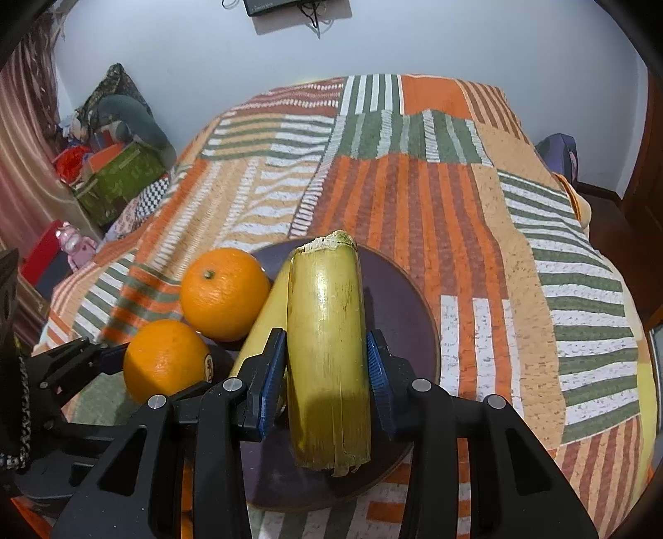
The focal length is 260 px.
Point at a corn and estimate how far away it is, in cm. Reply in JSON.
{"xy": [327, 375], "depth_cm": 9.8}
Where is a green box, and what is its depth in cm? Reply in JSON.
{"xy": [141, 159], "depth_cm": 107.0}
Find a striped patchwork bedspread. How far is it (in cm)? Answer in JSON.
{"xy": [429, 169], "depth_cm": 25.3}
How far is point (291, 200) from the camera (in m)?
0.261
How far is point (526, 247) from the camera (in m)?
0.166
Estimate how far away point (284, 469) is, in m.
0.112
